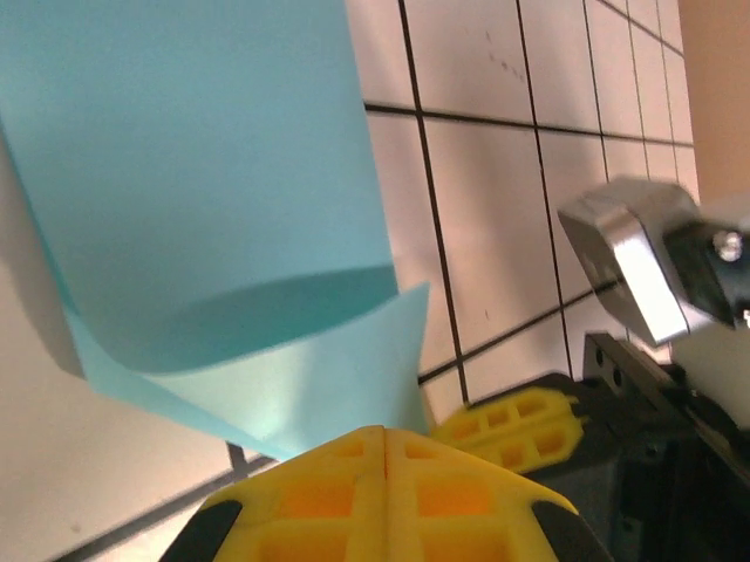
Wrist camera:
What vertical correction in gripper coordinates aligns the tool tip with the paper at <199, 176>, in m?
0.044 m up

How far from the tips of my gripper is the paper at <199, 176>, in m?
0.081 m

